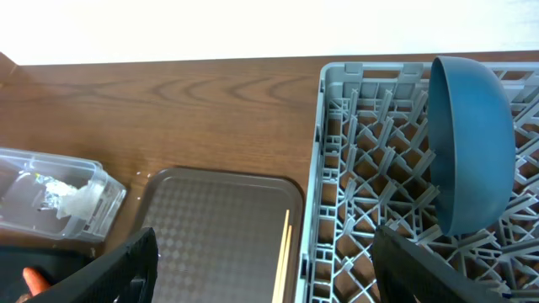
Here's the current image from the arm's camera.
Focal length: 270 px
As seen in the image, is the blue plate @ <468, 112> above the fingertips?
Yes.
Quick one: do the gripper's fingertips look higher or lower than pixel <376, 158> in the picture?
Lower.
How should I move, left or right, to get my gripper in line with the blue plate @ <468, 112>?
Right.
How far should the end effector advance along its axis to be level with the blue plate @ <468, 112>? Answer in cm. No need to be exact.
15 cm.
